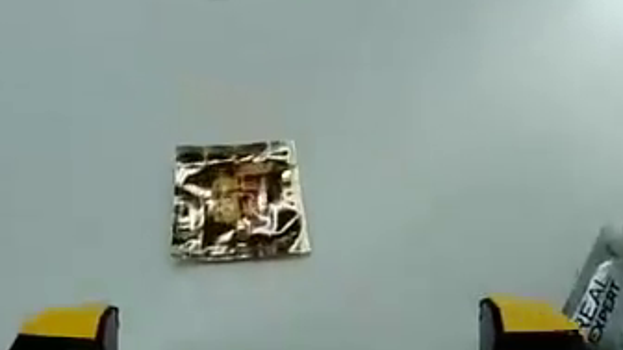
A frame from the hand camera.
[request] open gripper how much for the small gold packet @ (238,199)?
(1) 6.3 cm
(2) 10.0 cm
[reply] (1)
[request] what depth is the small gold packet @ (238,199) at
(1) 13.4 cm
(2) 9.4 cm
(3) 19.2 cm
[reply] (3)
